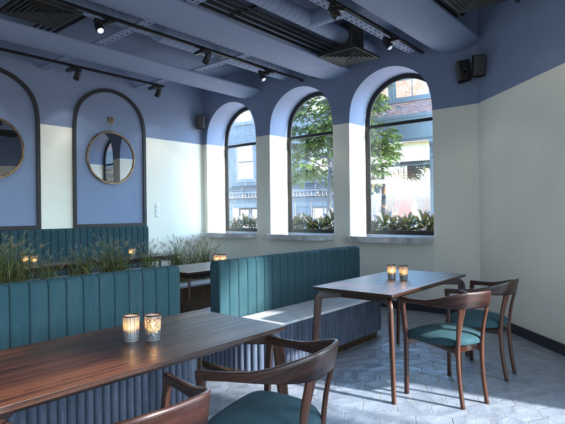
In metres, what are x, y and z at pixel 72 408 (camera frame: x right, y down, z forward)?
(-1.13, 1.06, 2.64)

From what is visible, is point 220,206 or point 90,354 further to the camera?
point 220,206

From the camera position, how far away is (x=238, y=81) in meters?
8.81

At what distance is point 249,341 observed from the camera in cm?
252

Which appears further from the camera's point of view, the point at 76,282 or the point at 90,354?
the point at 76,282

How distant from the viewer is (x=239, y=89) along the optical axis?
26.8 feet

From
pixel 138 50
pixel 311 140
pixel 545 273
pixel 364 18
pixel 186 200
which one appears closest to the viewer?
pixel 545 273

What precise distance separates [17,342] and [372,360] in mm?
2888

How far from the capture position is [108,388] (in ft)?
9.21

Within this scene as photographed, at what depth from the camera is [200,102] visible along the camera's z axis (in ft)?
30.9

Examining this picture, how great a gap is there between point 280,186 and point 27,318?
19.5 ft

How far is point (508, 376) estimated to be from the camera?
13.0ft

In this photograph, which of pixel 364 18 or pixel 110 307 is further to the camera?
pixel 364 18

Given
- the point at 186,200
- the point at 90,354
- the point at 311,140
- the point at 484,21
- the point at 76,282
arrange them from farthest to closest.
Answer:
1. the point at 186,200
2. the point at 311,140
3. the point at 484,21
4. the point at 76,282
5. the point at 90,354

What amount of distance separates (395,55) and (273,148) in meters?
2.59

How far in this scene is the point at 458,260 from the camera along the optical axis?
627 cm

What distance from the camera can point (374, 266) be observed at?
278 inches

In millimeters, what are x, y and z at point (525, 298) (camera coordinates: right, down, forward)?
(2545, 910, 5124)

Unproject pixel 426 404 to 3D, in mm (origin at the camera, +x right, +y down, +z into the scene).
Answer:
(995, 1335, 3388)

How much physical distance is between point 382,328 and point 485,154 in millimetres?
2428

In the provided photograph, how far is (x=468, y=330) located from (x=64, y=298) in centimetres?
275

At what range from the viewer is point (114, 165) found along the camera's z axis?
799 centimetres

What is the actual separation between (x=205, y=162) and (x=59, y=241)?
10.4 ft
